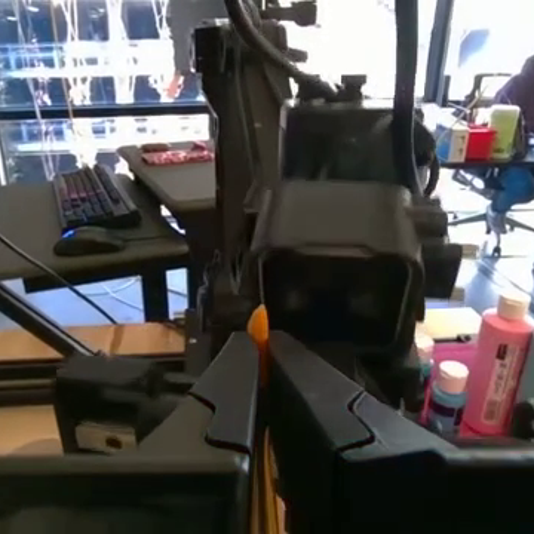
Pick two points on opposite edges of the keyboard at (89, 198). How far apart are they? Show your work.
Physical size ≈ 15.1 cm
Endpoints: (57, 203), (127, 194)
Apparent size = sqrt((127 - 57)^2 + (203 - 194)^2) = 71 px
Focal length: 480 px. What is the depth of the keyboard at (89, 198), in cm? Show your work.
Distance from the camera = focal length * physical size / apparent size = 480 * 15.1 / 71 = 102.1 cm
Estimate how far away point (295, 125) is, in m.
0.195
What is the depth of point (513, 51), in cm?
322.0
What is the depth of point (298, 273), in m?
0.139
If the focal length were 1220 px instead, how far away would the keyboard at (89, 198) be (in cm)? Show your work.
Distance from the camera = focal length * physical size / apparent size = 1220 * 15.1 / 71 = 259.5 cm
